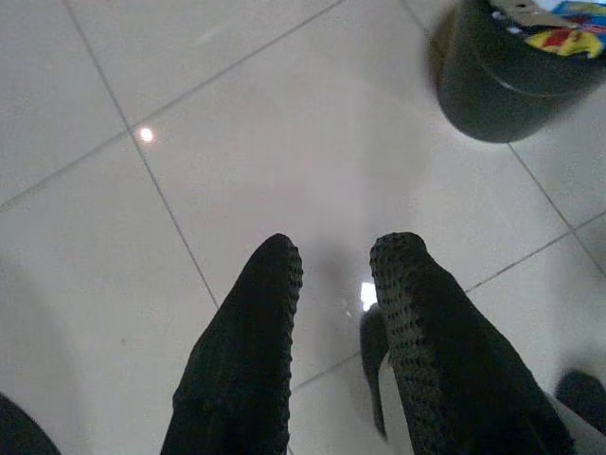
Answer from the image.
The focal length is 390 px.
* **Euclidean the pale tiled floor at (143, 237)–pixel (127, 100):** 27.3 centimeters
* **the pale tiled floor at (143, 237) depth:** 67.9 centimeters
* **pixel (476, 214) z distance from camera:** 64.0 centimeters
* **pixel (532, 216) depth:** 63.2 centimeters
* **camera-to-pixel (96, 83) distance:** 75.1 centimeters
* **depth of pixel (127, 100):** 73.1 centimeters
